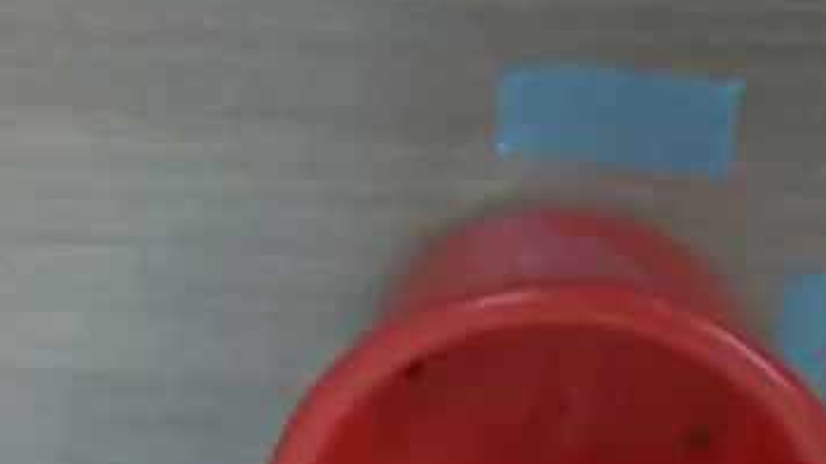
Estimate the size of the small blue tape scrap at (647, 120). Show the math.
Physical size ≈ 4.4 cm
Edge pixels: (500, 102), (732, 131)
Apparent size = sqrt((732 - 500)^2 + (131 - 102)^2) = 234 px
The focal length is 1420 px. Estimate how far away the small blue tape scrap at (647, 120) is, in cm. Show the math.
Distance = focal length * physical size / apparent size = 1420 * 4.4 / 234 = 26.7 cm
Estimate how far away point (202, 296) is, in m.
0.297
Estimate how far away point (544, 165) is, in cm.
27.6
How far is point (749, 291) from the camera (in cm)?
28.0
